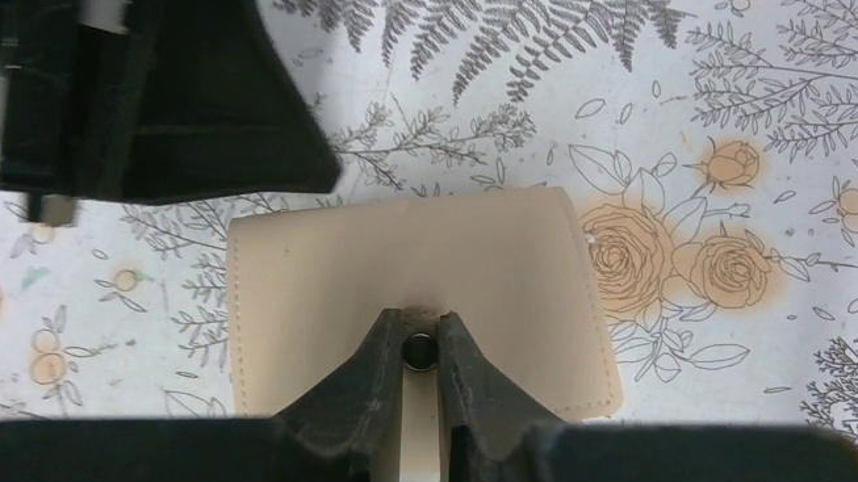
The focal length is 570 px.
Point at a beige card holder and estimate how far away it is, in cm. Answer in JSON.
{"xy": [474, 255], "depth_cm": 16.2}
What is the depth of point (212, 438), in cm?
3.3
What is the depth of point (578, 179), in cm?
21.0
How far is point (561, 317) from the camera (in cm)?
15.9
